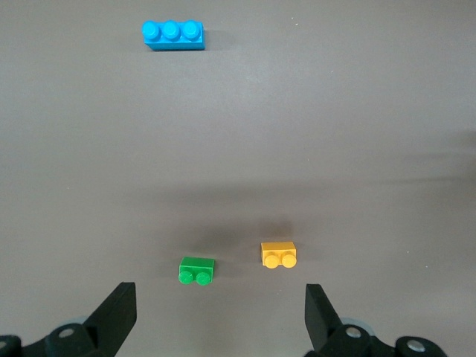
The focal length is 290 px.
How far apart sideways are the gripper tips and the green brick, and in what direction in mm?
=> 73 left
distance left right from fingers to the block at [169, 35] in mm?
=> 102 left
what's the forward distance to the block at [169, 35] from the fingertips along the approach axis
In mm, please. Digits only.
=> 309
wrist cam says up or down from the tool axis for the block at [169, 35]?
=> up
What distance along the pointing axis separates the jaws from the green brick in mm? Digits only.
=> 359
